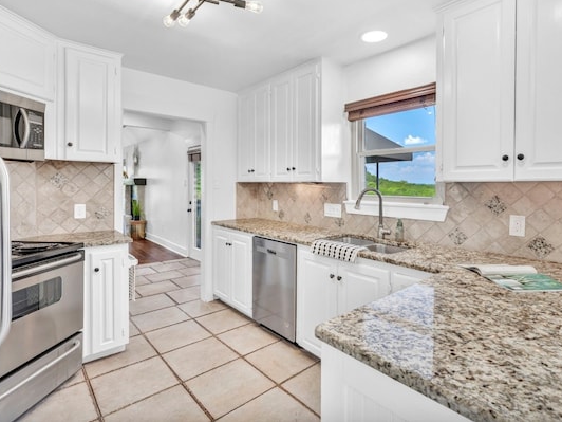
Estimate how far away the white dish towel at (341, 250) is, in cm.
224.0
